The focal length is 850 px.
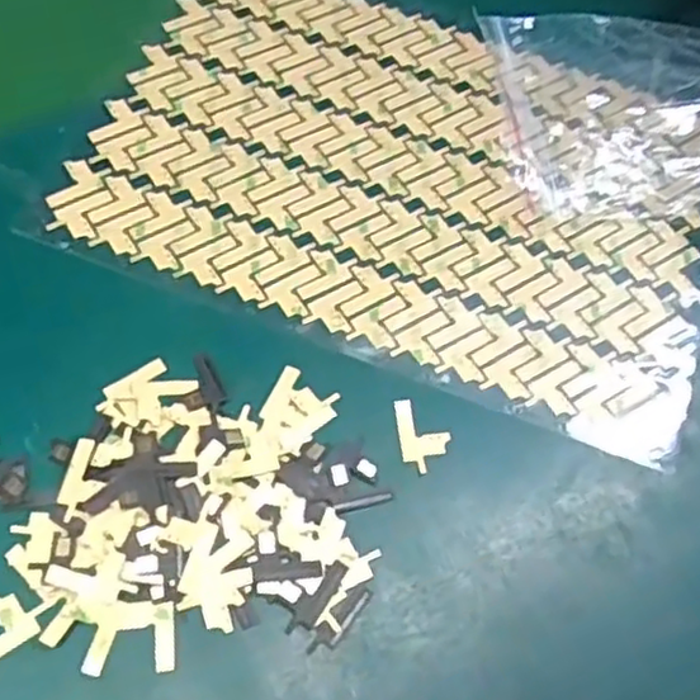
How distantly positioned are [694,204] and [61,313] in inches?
9.83

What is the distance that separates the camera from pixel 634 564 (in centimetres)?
27.6

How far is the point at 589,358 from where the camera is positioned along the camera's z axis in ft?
1.02

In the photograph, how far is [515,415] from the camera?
29.6cm

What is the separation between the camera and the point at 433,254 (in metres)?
0.33

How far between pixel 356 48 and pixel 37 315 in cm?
18.1

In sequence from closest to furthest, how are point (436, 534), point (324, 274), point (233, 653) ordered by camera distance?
point (233, 653) < point (436, 534) < point (324, 274)

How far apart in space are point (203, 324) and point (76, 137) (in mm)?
96

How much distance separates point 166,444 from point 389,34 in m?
0.21

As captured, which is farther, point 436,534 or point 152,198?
point 152,198

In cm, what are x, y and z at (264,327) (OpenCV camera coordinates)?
(-3.1, -0.8, 30.1)

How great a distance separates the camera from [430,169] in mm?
345

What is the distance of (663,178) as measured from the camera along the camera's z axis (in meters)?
0.35

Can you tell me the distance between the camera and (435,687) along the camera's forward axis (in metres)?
0.25

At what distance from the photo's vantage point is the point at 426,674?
253 millimetres

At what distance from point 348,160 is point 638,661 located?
8.26 inches

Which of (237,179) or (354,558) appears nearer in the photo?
(354,558)

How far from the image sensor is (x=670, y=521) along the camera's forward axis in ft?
0.94

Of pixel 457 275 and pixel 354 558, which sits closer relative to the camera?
pixel 354 558

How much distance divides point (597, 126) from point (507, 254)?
7.9 centimetres

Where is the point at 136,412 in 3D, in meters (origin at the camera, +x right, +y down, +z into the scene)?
(-0.071, 0.021, 0.277)

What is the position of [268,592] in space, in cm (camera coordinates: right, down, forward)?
(-2.5, 7.3, 25.3)

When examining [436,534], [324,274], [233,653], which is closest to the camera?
[233,653]
